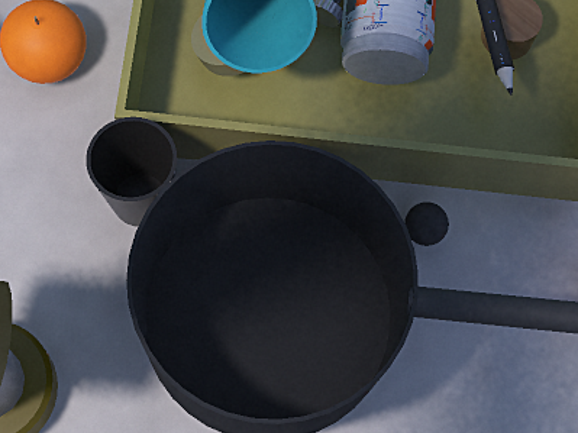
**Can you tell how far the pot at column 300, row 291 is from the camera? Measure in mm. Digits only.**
946

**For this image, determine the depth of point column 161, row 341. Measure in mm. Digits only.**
930

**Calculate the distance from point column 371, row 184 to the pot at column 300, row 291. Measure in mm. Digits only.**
130

